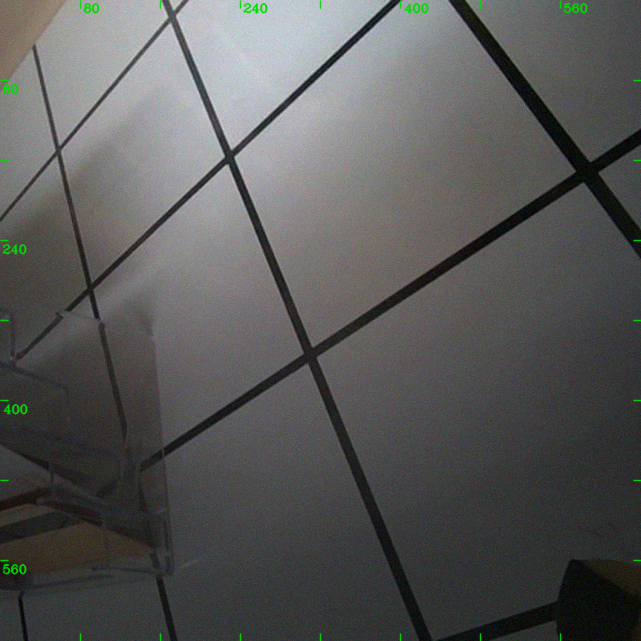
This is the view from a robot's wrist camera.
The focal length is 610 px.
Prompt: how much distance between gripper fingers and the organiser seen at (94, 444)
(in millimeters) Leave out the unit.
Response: 149

